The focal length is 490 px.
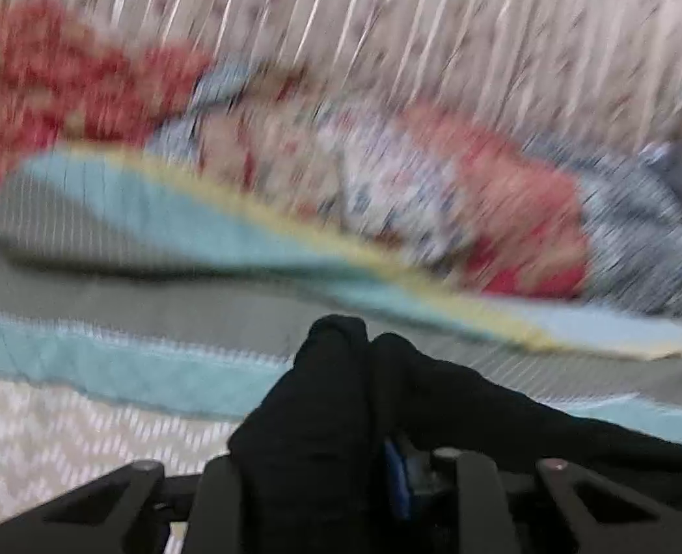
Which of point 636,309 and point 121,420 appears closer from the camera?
point 121,420

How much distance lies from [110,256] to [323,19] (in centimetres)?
85.6

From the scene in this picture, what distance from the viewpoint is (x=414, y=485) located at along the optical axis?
9.6 cm

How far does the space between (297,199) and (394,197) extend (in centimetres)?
12.6

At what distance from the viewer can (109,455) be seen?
31.3 cm

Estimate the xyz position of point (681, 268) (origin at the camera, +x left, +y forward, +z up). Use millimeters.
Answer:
(-640, 750, 29)

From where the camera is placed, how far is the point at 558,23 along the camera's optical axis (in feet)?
3.684

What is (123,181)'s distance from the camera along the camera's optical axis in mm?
583

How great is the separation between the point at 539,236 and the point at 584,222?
0.374 feet

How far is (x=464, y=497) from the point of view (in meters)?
0.077

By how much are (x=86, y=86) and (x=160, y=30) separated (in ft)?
1.304

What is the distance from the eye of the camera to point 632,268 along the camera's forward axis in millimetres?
728

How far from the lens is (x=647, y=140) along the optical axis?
127.4cm

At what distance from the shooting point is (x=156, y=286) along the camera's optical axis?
53.4 centimetres

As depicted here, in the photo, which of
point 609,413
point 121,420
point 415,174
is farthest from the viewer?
point 415,174

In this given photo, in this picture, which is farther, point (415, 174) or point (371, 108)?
point (371, 108)

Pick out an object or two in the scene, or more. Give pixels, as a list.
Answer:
- black pants [566, 424]

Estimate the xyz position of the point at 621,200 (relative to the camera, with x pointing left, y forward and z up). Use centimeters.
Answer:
(-51.4, 77.7, 15.0)
